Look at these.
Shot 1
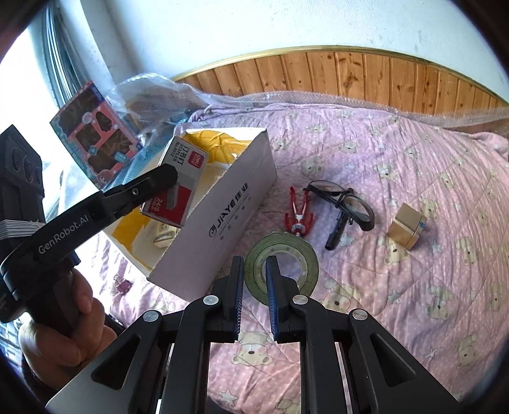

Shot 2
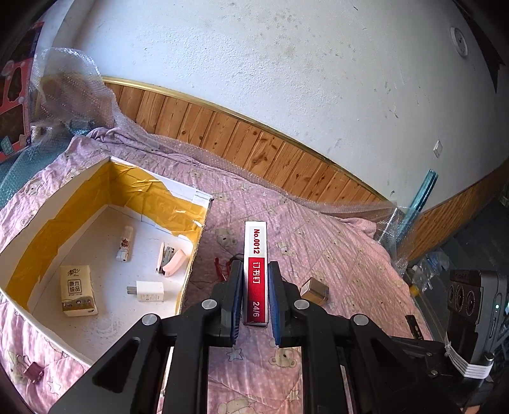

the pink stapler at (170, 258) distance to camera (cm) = 31.2
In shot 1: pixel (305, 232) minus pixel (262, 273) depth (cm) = 19.1
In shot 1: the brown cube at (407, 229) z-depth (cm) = 22.2
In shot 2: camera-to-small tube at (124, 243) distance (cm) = 29.1
